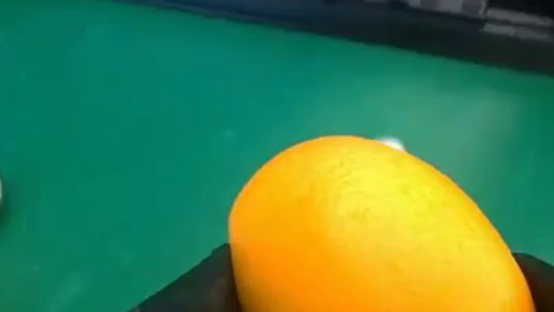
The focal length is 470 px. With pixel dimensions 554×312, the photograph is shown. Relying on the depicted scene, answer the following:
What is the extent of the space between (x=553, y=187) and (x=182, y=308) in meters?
0.142

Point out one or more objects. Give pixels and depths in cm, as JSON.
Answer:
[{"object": "orange-yellow fruit", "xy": [374, 291], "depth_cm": 7.6}]

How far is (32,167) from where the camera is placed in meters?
0.184

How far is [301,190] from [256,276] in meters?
0.019

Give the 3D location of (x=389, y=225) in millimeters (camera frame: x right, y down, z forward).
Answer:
(20, 12, 81)

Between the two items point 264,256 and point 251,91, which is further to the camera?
point 251,91

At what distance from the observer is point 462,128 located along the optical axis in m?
0.183

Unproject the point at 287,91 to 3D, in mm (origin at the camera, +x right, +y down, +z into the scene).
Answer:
(5, -28, 209)

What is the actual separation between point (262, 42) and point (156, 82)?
2.22 inches

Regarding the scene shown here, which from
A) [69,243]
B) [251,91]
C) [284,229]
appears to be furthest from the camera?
[251,91]

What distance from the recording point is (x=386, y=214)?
8.2 centimetres

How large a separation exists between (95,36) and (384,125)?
0.155 metres

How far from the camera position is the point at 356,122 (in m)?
0.190

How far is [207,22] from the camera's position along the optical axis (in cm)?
25.5

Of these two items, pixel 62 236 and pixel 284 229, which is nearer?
pixel 284 229

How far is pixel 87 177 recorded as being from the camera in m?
0.178

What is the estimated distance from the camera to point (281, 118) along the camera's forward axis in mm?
195

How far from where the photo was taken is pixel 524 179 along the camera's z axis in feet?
0.527
